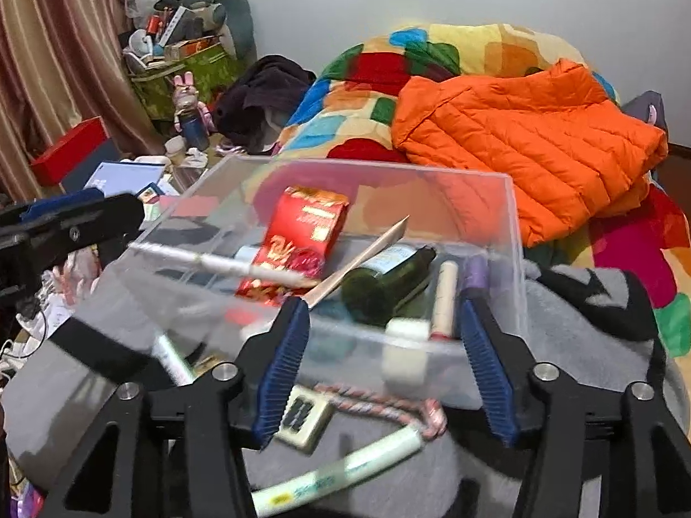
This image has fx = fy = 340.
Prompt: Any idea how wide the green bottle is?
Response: Side to side, the width of the green bottle is about 3.8 centimetres.

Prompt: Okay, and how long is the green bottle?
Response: The length of the green bottle is about 6.7 centimetres.

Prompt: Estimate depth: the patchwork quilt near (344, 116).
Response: Relative to the camera, the patchwork quilt near (344, 116) sits at a depth of 69.8 centimetres.

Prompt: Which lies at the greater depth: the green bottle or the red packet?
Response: Out of the green bottle and the red packet, the one further from the camera is the red packet.

